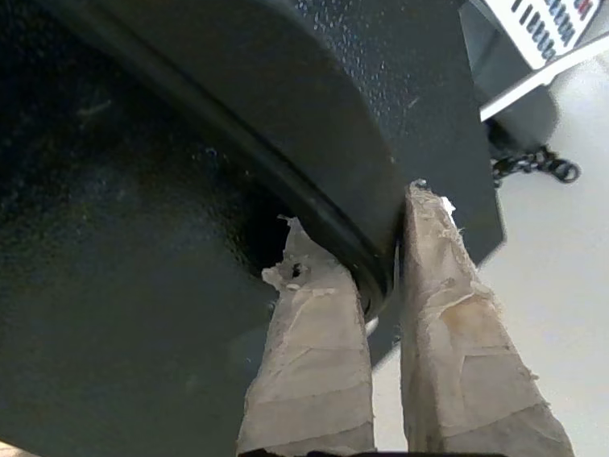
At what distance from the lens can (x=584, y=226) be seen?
399 mm

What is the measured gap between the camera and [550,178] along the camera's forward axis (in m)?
0.423

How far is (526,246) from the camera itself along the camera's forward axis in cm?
42.6

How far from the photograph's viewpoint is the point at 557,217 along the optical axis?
1.358 ft

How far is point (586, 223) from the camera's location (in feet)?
1.307

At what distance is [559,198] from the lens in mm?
417
